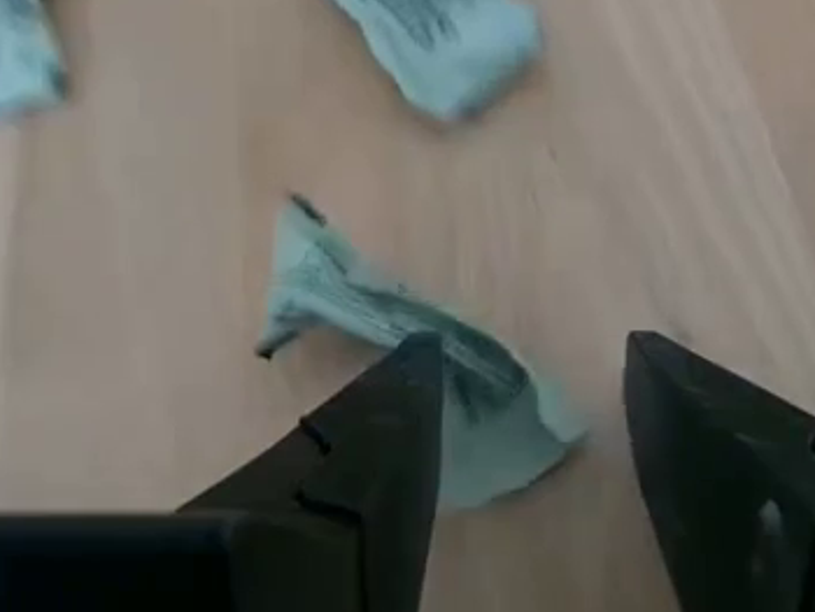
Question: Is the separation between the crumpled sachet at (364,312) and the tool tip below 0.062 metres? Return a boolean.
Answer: True

